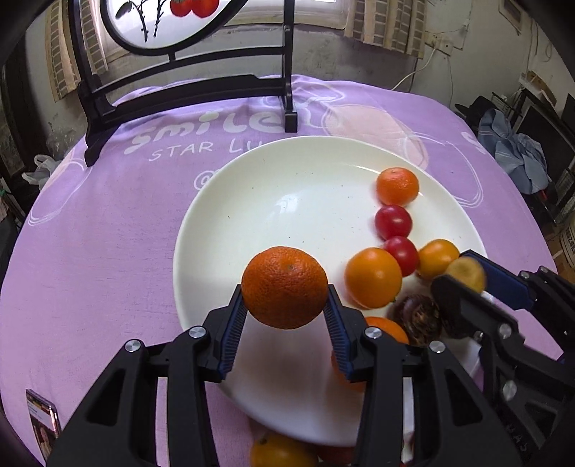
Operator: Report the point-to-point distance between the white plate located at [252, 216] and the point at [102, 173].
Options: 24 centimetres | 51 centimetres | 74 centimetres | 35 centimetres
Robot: 24 centimetres
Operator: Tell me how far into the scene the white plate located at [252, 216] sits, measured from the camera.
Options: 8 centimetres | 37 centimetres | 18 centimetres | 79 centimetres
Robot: 18 centimetres
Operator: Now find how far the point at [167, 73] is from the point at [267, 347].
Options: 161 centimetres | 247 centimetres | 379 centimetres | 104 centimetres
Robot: 104 centimetres
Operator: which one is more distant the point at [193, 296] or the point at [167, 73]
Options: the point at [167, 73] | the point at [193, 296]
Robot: the point at [167, 73]
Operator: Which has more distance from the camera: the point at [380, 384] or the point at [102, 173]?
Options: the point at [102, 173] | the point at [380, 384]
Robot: the point at [102, 173]
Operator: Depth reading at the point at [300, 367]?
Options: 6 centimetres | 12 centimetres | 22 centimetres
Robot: 12 centimetres
